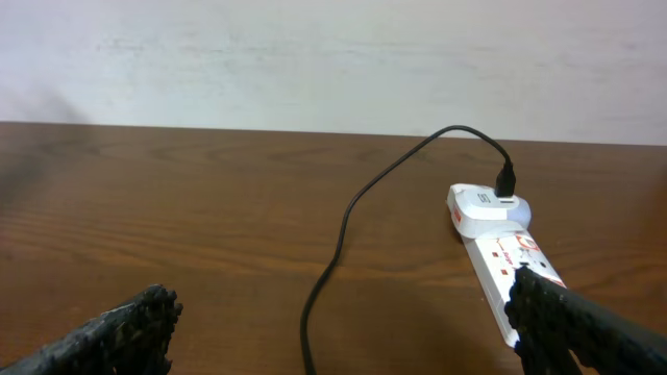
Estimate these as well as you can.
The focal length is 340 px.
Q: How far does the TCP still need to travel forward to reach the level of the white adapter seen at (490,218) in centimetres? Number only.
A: 20.9
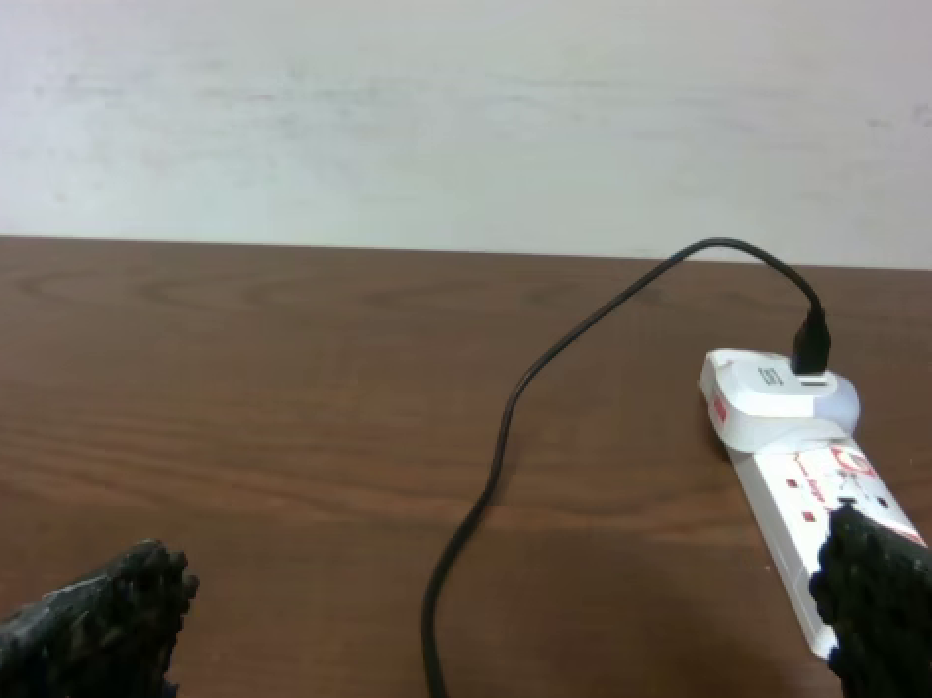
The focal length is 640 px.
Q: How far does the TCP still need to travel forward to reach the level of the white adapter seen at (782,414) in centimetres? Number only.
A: 20.9
